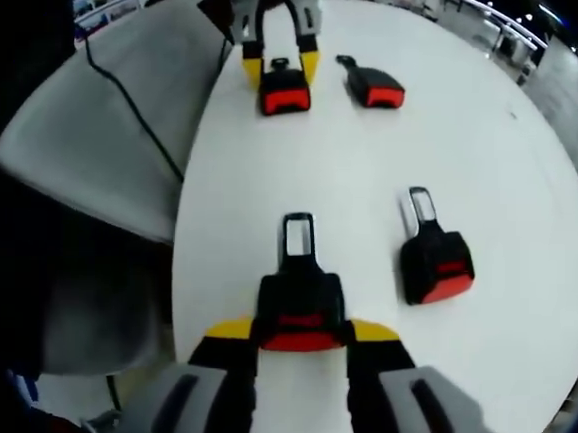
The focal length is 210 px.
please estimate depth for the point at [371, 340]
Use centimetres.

7.6 cm, roughly.

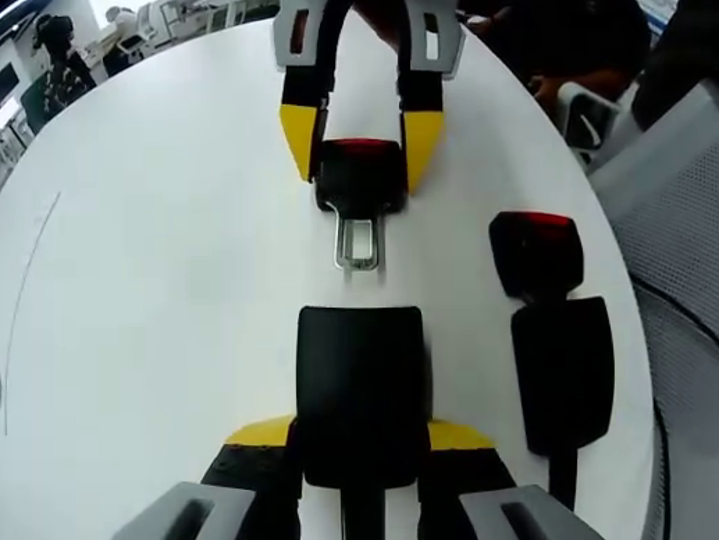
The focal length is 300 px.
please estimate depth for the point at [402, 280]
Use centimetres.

15.8 cm, roughly.

